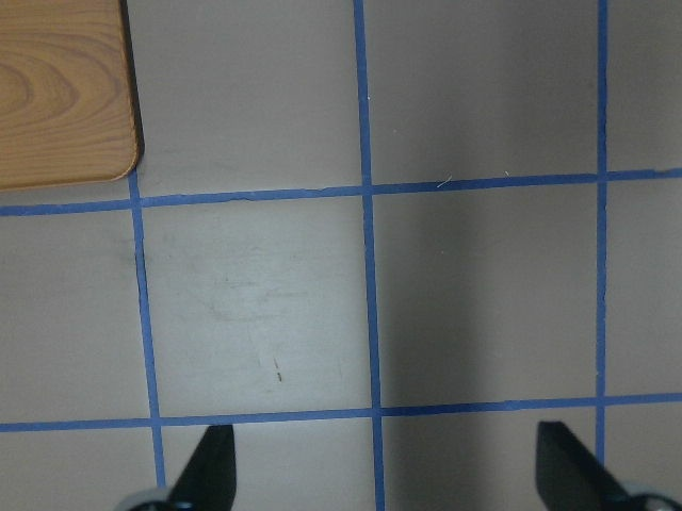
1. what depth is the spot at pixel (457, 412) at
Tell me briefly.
The estimated depth of the spot at pixel (457, 412) from the camera is 53.4 centimetres.
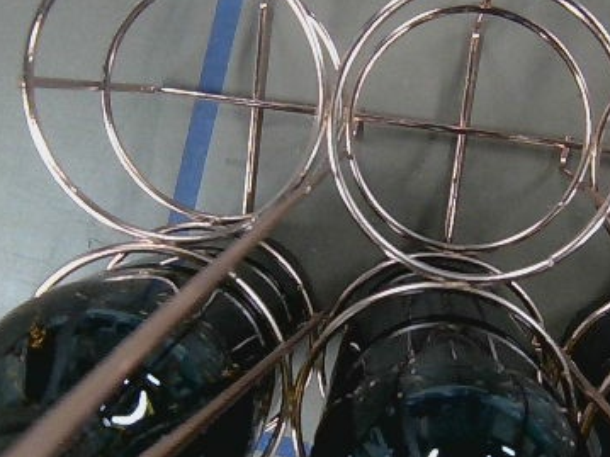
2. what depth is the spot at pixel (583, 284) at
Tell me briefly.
The estimated depth of the spot at pixel (583, 284) from the camera is 32.7 centimetres.
